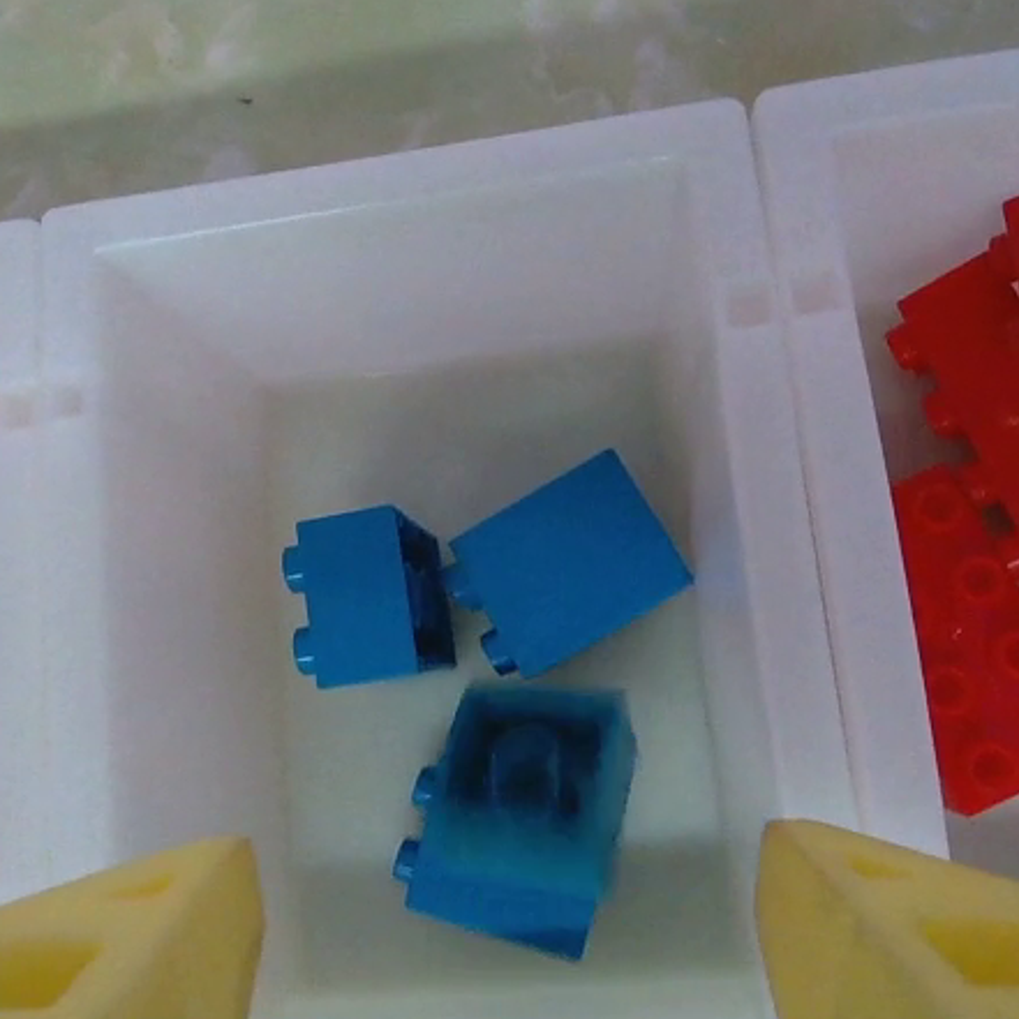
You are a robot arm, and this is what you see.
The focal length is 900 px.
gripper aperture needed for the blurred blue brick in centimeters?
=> About 4.4 cm
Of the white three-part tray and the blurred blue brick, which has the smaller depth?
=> The white three-part tray
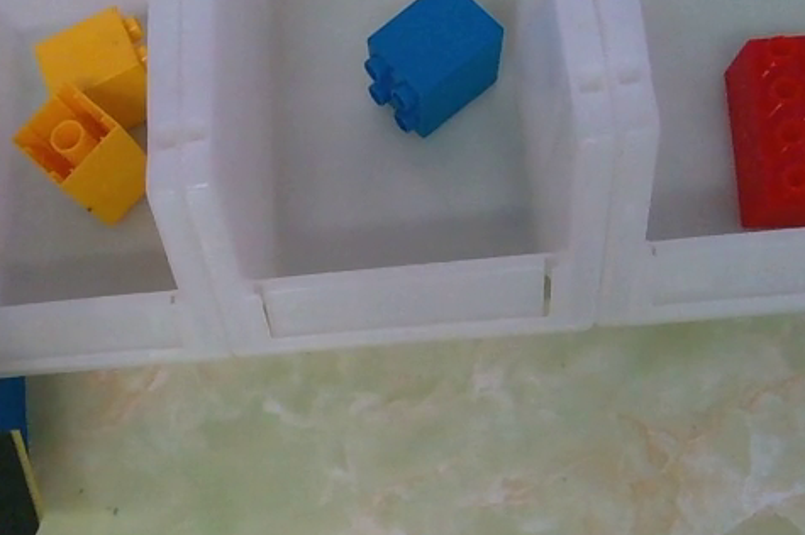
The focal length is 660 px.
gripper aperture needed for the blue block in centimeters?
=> About 5.1 cm
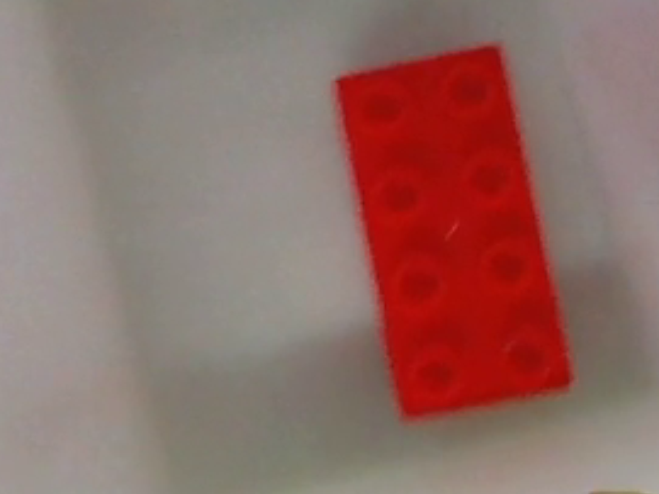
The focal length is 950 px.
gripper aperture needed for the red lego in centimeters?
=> About 3.1 cm
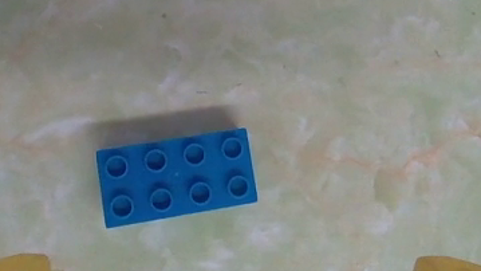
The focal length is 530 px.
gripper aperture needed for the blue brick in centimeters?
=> About 3.1 cm
